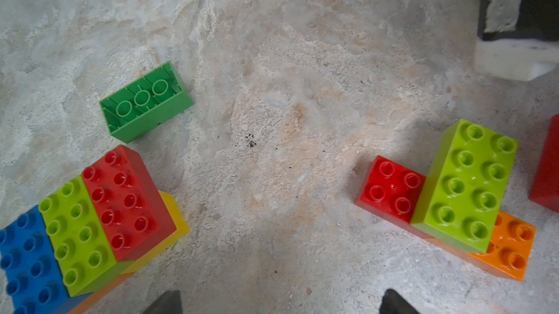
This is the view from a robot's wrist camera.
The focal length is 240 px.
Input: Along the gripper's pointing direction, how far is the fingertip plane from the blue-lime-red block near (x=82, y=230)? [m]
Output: Approximately 0.048 meters.
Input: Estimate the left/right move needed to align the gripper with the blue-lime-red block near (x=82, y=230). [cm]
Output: 11.7 centimeters to the left to line up with the blue-lime-red block near (x=82, y=230).
